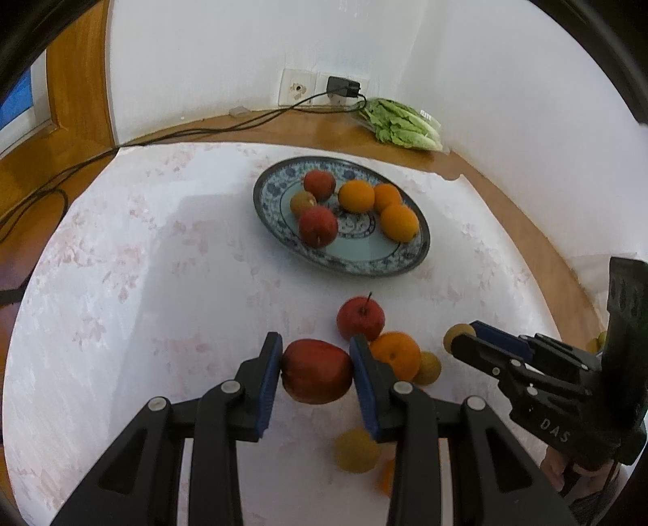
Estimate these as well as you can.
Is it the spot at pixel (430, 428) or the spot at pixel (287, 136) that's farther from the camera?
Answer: the spot at pixel (287, 136)
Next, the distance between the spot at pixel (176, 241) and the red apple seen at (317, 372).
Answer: 15.5 centimeters
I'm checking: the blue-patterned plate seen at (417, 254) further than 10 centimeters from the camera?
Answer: yes
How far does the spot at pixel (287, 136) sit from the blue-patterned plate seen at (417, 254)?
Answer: 28.6 centimeters
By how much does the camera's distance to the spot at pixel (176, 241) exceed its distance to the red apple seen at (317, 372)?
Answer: 7.9 centimeters
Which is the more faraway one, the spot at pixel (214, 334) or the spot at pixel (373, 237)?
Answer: the spot at pixel (373, 237)
